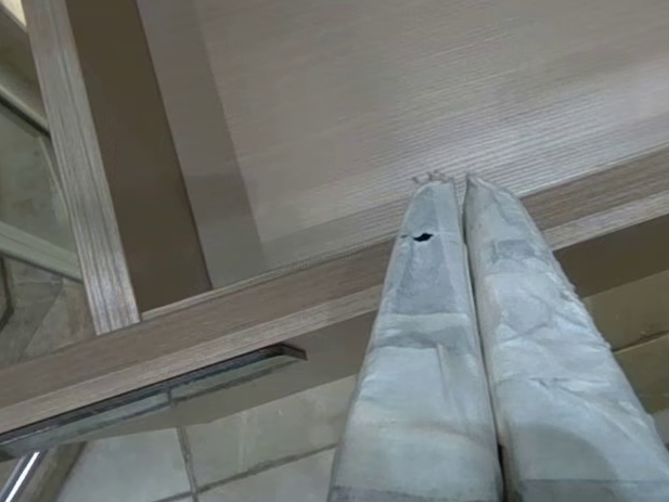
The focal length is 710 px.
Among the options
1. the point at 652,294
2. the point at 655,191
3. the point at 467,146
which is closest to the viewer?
the point at 655,191

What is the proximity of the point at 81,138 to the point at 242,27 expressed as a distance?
0.545 ft

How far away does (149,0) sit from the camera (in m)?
0.427

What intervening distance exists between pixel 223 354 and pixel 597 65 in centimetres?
31.4

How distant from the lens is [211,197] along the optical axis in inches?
15.71

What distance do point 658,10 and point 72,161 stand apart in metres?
0.333

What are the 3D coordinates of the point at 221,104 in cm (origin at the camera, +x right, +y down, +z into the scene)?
(-6.5, -8.5, 41.0)

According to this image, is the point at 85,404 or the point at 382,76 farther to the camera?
the point at 382,76

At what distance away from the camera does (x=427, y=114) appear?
1.304 ft

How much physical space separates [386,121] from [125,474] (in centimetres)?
40.9

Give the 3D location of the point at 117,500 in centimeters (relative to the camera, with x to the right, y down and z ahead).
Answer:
(-18.5, 21.3, 62.2)

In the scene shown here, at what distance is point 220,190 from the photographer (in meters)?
0.399

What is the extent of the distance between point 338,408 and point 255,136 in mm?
304

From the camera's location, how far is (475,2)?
0.408 m

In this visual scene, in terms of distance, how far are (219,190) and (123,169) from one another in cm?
9.8

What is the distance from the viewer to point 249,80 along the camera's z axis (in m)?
0.411

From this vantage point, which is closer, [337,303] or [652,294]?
[337,303]

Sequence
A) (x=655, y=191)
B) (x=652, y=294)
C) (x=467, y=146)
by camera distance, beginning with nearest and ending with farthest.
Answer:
(x=655, y=191)
(x=467, y=146)
(x=652, y=294)

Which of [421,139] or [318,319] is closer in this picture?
[318,319]

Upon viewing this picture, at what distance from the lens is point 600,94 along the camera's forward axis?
0.390 meters

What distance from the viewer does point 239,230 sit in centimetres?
39.4

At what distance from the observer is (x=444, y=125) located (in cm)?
39.5

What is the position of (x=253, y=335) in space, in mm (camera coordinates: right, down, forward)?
(-20, 20, 172)
